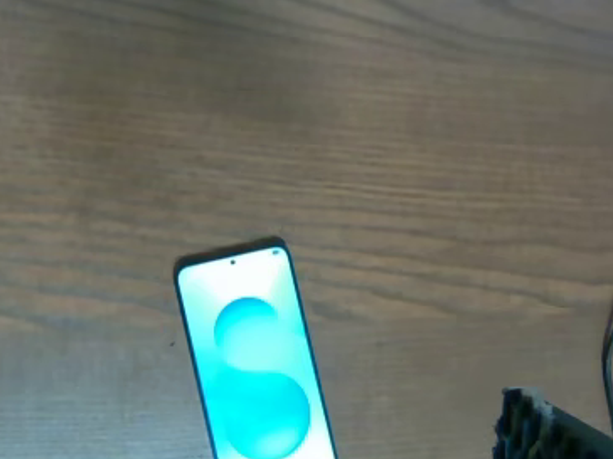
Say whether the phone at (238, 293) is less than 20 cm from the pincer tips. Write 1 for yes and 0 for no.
0
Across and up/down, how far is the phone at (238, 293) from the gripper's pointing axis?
left: 0.4 cm, down: 11.1 cm
